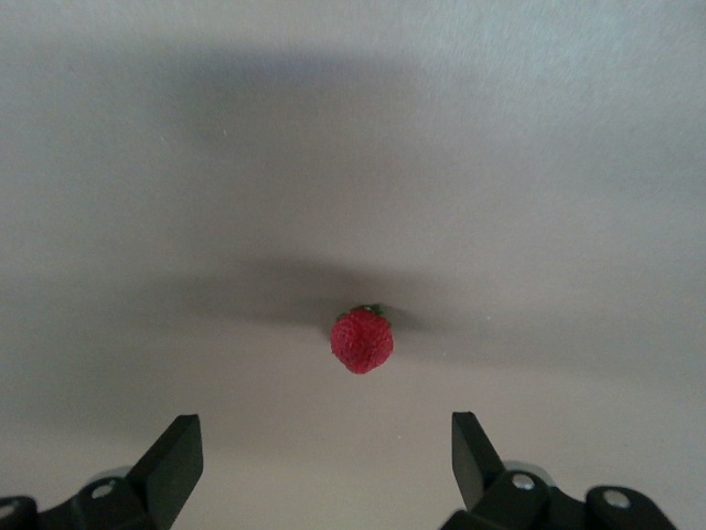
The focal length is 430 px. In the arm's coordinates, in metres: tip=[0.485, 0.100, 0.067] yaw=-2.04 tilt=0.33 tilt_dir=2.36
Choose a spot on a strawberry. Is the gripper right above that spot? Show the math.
Strawberry: at (361, 334)
Spot straight below the gripper: (342, 348)
Offset right in the image: about 0.008 m
Offset up in the image: about 0.006 m
Image right, in the arm's axes = (cos(yaw), sin(yaw)) = (cos(-2.04), sin(-2.04)) = (-0.452, -0.892)
Image up, in the arm's axes = (-sin(yaw), cos(yaw)) = (0.892, -0.452)
Move = offset right * image right + offset up * image up = 0.008 * (-0.452, -0.892) + 0.006 * (0.892, -0.452) = (0.002, -0.010) m
Target = tip + move = (0.485, 0.100) + (0.002, -0.010) = (0.487, 0.090) m
Distance to move = sqrt(0.002^2 + (-0.010)^2) = 0.010 m
Lined up (within 0.02 m)? 0.010 < 0.02, so yes
